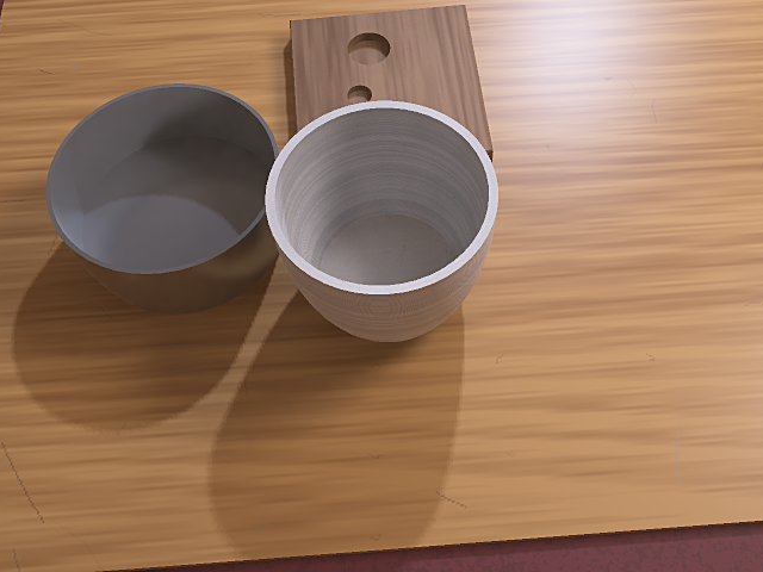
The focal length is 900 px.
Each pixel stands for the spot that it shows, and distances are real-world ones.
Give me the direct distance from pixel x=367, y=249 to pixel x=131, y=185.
90 mm
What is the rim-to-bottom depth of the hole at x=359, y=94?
3 mm
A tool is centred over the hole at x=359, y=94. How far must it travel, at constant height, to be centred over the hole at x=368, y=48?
24 mm
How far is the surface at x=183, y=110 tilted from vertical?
2 deg
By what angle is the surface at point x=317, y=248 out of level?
71 deg
